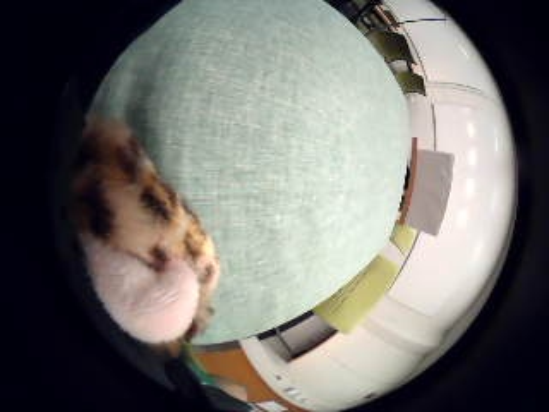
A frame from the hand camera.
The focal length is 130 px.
the point at x=237, y=246-to-point at x=352, y=225 depth gap:
57 mm
the point at x=234, y=129 vs the point at x=335, y=254 nearer:
the point at x=234, y=129
the point at x=354, y=229 depth value:
127 mm
Distance (the point at x=335, y=254, the point at x=335, y=198):
66 mm
the point at x=335, y=198 observed depth:
98 mm
the point at x=280, y=184 depth value:
70 mm
line length the point at x=352, y=225 to the point at x=237, y=246:
115 mm
